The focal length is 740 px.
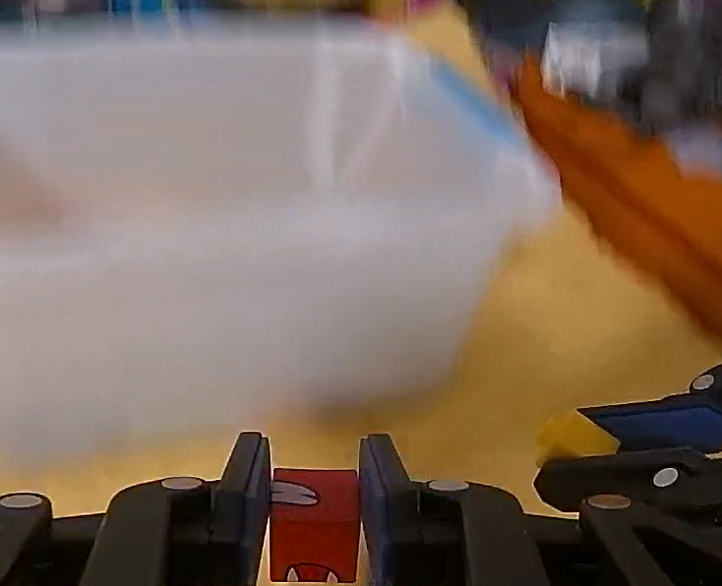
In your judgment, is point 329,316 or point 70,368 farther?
point 329,316

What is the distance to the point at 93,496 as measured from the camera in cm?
28.4

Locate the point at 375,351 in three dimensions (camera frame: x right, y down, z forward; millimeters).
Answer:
(6, 25, 318)

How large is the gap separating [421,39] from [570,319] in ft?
0.820

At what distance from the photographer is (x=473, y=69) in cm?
53.5

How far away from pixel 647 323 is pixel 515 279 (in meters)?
0.088

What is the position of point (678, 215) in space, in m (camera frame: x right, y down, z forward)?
(0.214, -0.051, 0.460)

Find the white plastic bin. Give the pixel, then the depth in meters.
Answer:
[175, 235], 0.220 meters

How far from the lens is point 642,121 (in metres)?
0.461

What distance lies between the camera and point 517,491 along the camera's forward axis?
1.041 ft

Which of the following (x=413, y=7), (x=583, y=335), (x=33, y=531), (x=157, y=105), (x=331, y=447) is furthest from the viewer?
(x=413, y=7)

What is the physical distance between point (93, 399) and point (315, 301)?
0.310ft

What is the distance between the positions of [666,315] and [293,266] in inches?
10.99

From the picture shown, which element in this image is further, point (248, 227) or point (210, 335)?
point (210, 335)

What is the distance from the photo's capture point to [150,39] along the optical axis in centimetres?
33.8

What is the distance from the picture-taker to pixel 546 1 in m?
0.591

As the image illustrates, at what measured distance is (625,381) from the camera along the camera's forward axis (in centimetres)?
38.7

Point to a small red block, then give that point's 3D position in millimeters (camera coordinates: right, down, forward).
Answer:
(311, 522), at (-9, 41, 128)

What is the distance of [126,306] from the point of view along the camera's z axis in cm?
24.2
